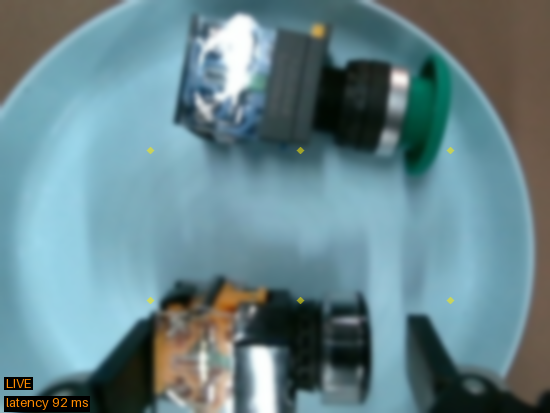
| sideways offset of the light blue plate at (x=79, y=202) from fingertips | Left 7.1 cm. |
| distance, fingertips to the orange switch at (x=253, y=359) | 3.3 cm. |
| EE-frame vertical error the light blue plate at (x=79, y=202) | Up 4.8 cm. |
